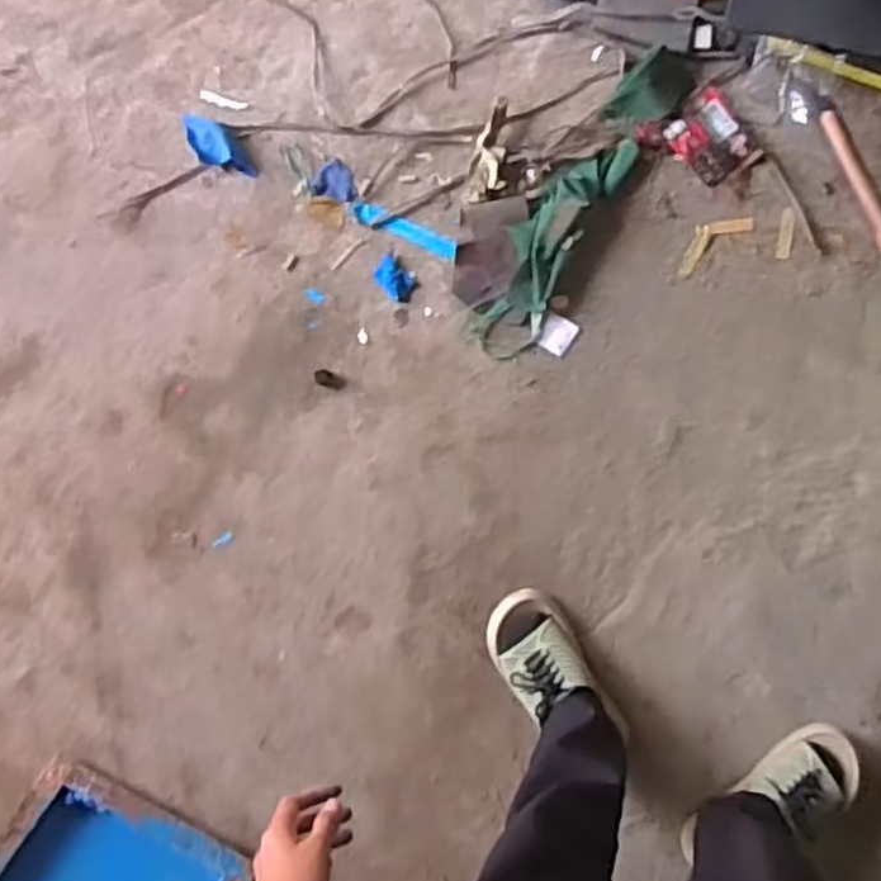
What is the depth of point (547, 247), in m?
1.096
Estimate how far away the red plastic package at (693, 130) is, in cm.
109.1
